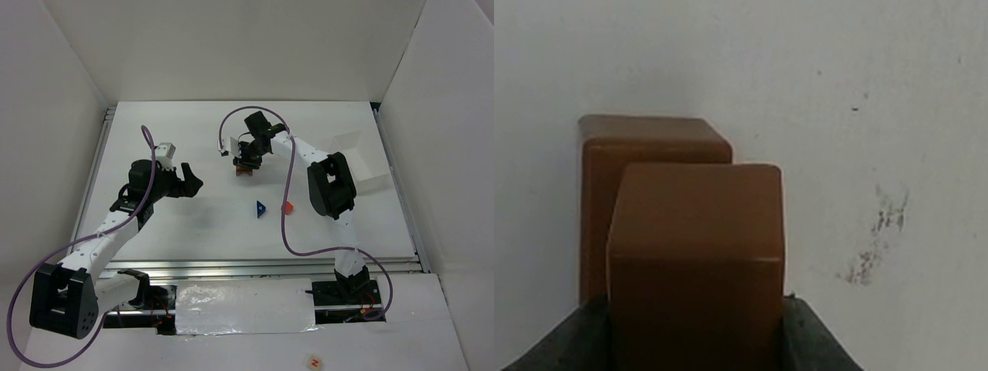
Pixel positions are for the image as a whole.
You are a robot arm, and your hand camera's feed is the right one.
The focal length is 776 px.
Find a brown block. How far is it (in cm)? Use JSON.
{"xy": [695, 291], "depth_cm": 12.8}
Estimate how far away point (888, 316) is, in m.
0.206
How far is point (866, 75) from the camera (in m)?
0.185
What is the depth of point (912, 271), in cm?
20.3
